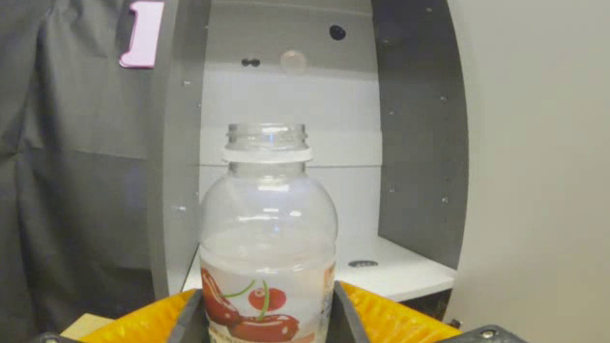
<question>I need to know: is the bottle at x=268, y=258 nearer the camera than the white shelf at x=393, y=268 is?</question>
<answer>yes</answer>
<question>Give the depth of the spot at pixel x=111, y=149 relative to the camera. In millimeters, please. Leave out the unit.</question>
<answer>866</answer>
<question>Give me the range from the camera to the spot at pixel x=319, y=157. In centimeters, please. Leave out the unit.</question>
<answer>60.6</answer>
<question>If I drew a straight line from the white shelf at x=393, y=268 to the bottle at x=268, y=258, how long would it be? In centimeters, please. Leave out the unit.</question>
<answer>39.2</answer>
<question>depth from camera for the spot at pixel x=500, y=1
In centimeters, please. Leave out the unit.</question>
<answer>26.2</answer>
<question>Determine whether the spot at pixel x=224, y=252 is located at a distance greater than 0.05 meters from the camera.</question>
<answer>yes</answer>
